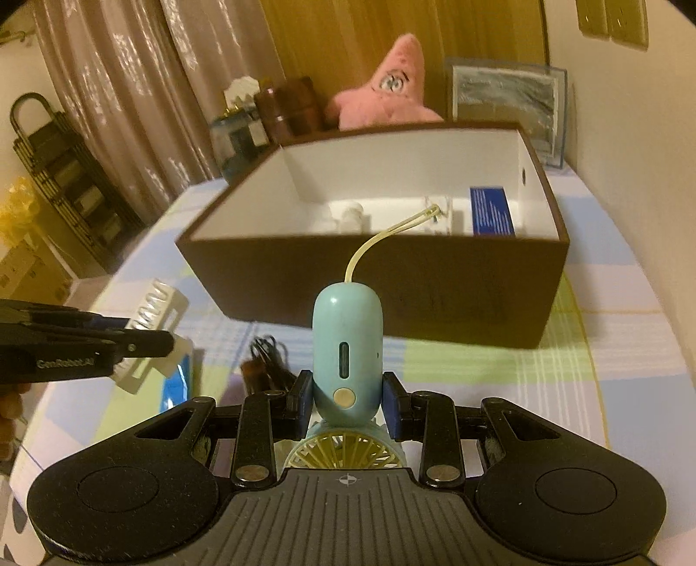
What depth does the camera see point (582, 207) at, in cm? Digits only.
36.0
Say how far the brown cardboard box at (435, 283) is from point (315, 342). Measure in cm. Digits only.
12.6
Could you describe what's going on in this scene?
A black gripper holds a light teal handheld fan upside down by its handle above a table with a pastel cloth. Behind it sits a large open box, brown outside and white inside, with a few small items in it, and another black gripper reaches in from the left. A pink plush toy, a framed picture and a shiny curtain are in the background.
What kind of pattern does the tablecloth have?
Pastel checks or plaid
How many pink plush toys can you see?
There is one pink plush toy.
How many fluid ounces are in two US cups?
16 fluid ounces
